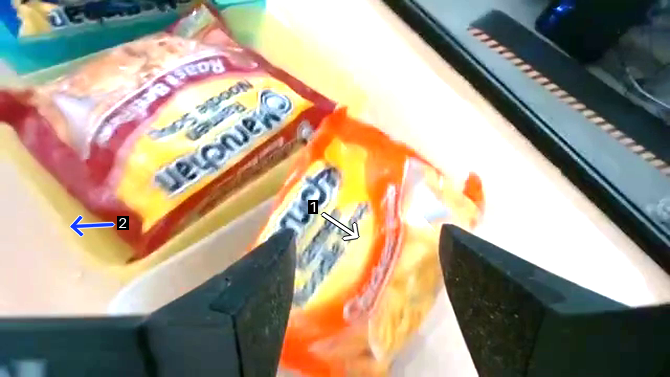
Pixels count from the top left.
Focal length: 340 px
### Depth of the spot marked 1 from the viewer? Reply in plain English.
The spot marked 1 is at a depth of 7.0 inches.

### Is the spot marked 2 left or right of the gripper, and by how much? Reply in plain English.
Measured left/right from the fingertips, the spot marked 2 sits 6.8 inches left.

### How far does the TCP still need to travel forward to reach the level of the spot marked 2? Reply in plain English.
Counting only the direction the gripper points, the spot marked 2 is ahead of the jaw tips by 3.6 inches.

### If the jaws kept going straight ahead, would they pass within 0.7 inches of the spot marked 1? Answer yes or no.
no

